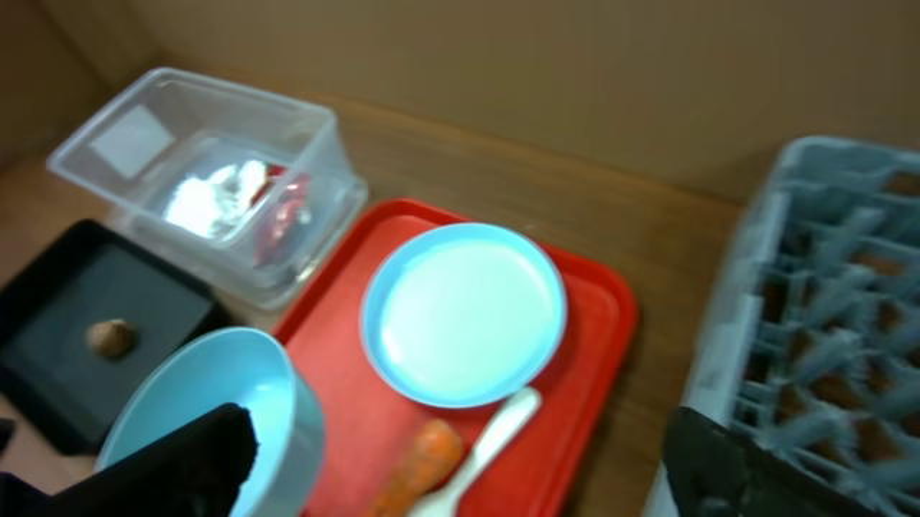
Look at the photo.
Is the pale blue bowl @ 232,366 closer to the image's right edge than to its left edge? no
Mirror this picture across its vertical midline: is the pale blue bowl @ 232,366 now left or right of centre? right
